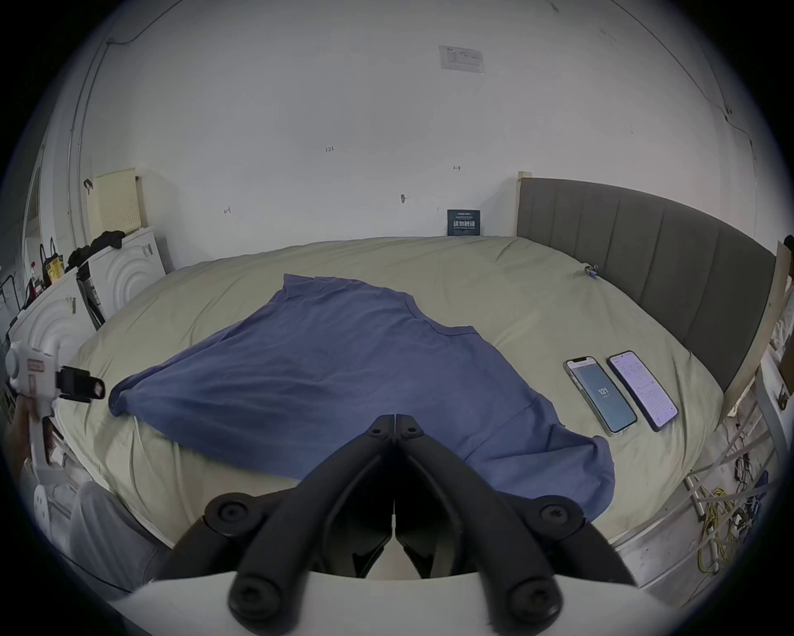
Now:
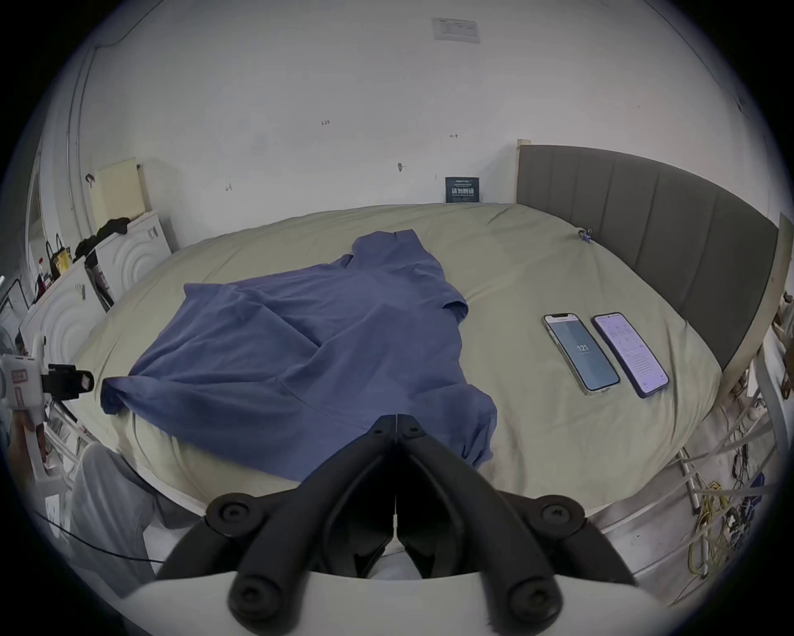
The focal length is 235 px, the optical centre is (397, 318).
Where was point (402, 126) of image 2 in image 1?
[406, 156]
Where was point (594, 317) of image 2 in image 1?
[609, 358]
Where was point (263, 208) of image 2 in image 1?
[262, 234]
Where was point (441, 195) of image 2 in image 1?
[443, 227]
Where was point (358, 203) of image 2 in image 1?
[359, 233]
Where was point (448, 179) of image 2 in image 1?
[450, 211]
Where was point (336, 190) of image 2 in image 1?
[338, 220]
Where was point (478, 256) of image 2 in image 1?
[494, 298]
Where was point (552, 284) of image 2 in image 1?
[568, 326]
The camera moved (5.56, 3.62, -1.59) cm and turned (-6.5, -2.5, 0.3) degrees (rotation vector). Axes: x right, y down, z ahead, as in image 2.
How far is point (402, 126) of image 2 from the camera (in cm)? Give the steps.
In image 1: (406, 156)
Lens distortion: too large to triangulate
Depth ≈ 86.5 cm
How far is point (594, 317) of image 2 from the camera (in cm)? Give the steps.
In image 1: (609, 358)
Lens distortion: too large to triangulate
Depth ≈ 30.3 cm
